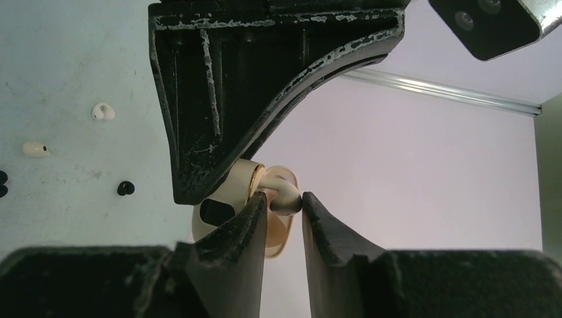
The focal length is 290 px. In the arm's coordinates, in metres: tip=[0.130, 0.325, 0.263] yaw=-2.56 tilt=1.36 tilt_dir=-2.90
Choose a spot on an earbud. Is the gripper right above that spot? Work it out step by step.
Earbud: at (34, 148)
Where the gripper would land: left of the image
Offset right in the image: about 0.015 m
Offset up in the image: about -0.108 m
Image right, in the arm's axes = (cos(yaw), sin(yaw)) = (cos(-2.56), sin(-2.56)) = (-0.836, -0.549)
Image up, in the arm's axes = (-sin(yaw), cos(yaw)) = (0.549, -0.836)
Move = offset right * image right + offset up * image up = 0.015 * (-0.836, -0.549) + (-0.108) * (0.549, -0.836) = (-0.072, 0.082) m
Target = tip + move = (0.130, 0.325) + (-0.072, 0.082) = (0.058, 0.407) m
Length of the move = sqrt((-0.072)^2 + 0.082^2) = 0.109 m
Lined up (within 0.02 m)? 0.109 >= 0.02, so no
